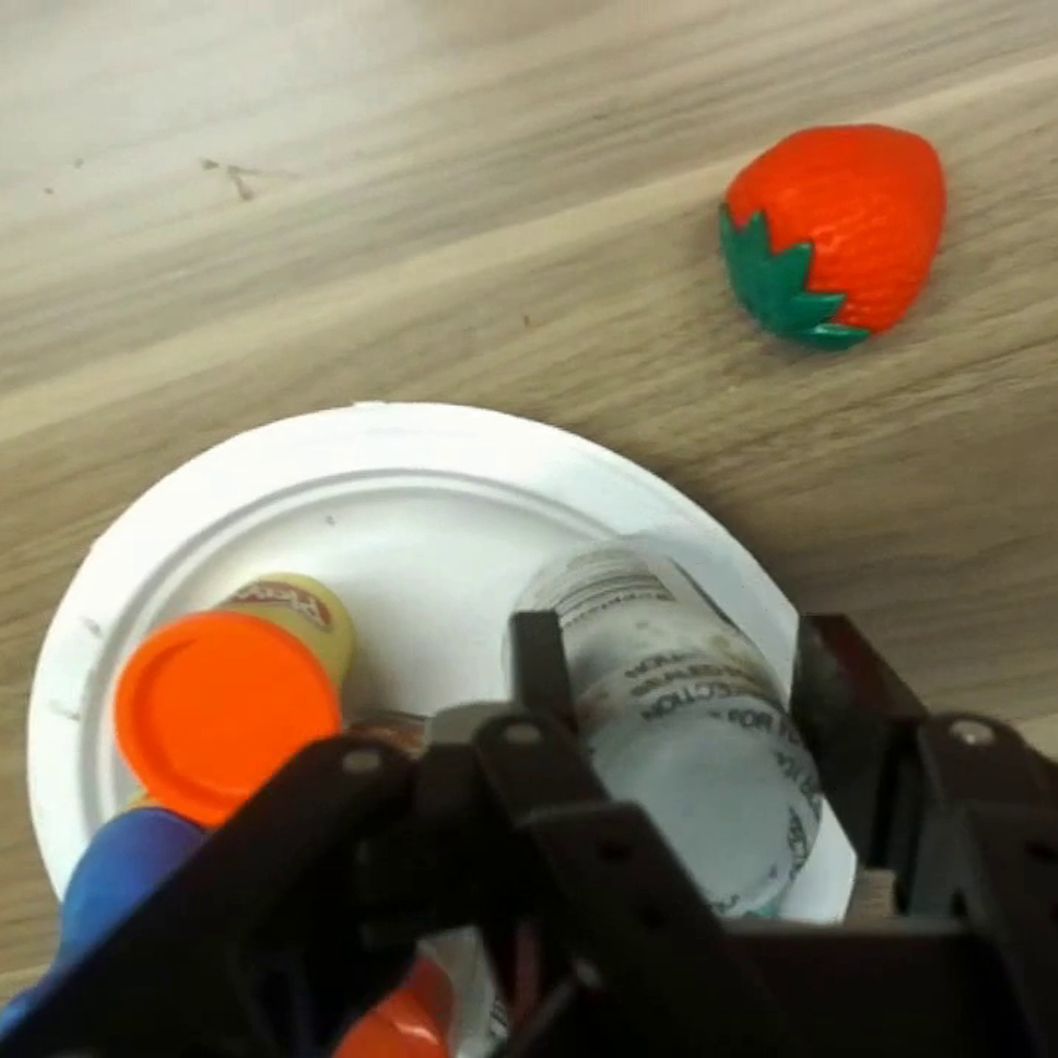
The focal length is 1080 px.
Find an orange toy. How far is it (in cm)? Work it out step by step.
Location: (845, 229)
Opposite edges: (720, 237), (941, 237)
Apparent size = 941 - 720 = 221 px
Actual size: about 4.4 cm
Depth = focal length * actual size / apparent size = 1080 * 4.4 / 221 = 21.5 cm
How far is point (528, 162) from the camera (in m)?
0.25
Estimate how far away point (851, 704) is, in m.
0.14
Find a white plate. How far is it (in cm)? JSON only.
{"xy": [426, 440], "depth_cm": 25.4}
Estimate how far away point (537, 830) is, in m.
0.10
